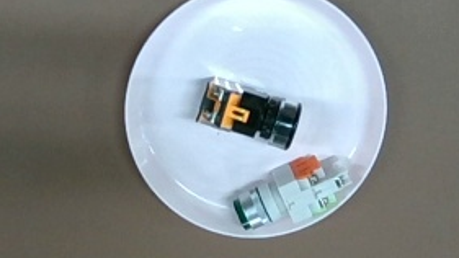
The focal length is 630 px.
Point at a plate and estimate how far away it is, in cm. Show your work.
Location: (275, 38)
Opposite edges: (124, 110), (386, 110)
Apparent span = 386 − 124 = 262 px
True span ≈ 18.5 cm
Distance = focal length × true span ÷ apparent span = 630 × 18.5 ÷ 262 = 44.5 cm
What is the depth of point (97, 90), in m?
0.455
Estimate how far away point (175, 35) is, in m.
0.442
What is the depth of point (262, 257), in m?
0.480
